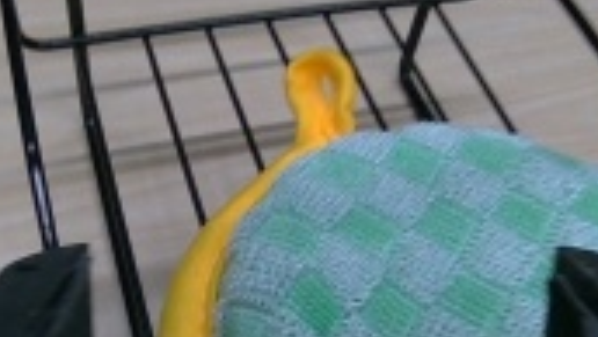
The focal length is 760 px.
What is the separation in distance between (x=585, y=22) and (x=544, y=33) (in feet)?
0.271

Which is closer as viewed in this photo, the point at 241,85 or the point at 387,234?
the point at 387,234

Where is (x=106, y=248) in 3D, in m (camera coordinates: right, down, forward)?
(-0.053, 0.022, 0.205)

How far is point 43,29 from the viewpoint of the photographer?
25.7 cm

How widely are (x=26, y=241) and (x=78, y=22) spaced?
6.1 cm

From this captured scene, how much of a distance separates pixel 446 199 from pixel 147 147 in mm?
111

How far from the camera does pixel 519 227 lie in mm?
139

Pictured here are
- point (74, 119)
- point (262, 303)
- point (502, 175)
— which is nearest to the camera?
point (262, 303)

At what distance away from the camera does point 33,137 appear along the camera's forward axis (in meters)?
0.156

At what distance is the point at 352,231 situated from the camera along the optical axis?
0.458 ft

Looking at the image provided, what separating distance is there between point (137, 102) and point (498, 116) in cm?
11.9

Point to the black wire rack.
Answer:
(92, 105)

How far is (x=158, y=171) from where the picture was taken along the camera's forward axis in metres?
0.225

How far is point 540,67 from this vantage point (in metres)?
0.278

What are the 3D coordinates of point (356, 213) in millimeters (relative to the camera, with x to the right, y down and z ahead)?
(11, 9, 143)

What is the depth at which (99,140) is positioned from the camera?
22.3 cm

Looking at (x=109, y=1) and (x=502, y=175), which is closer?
(x=502, y=175)

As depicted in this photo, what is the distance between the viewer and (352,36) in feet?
0.901
